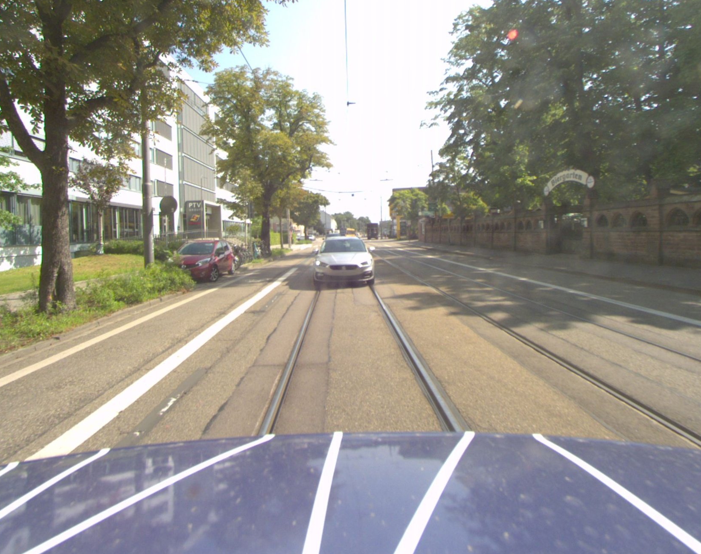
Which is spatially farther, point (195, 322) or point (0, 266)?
point (0, 266)

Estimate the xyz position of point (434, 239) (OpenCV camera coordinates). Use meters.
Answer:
(9.39, -4.41, 44.12)

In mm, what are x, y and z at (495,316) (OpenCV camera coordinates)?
(2635, 689, 7313)

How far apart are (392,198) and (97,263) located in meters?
55.4

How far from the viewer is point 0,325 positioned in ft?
23.4

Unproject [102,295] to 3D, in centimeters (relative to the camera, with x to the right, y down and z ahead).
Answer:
(-519, 37, 802)

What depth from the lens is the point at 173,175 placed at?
39714 millimetres

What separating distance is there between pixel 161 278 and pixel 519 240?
64.4 ft

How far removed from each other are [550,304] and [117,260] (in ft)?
65.8

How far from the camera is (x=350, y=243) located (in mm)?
13036

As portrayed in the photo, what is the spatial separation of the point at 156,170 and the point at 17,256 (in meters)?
19.8

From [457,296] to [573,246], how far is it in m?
12.3

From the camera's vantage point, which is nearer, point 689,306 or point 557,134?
point 689,306

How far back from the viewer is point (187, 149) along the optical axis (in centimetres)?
4167

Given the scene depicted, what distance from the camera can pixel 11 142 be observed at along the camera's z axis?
6525 millimetres

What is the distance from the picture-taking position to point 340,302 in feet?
29.8

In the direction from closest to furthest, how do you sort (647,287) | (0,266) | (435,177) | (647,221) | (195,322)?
(195,322), (647,287), (647,221), (0,266), (435,177)

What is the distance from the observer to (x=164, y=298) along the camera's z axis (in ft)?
34.4

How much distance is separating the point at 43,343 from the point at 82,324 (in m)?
1.11

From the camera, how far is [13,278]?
15.1m

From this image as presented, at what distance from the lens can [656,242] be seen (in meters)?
13.0

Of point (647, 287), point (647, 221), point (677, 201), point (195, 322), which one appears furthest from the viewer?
point (647, 221)

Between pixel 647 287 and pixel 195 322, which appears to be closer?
pixel 195 322
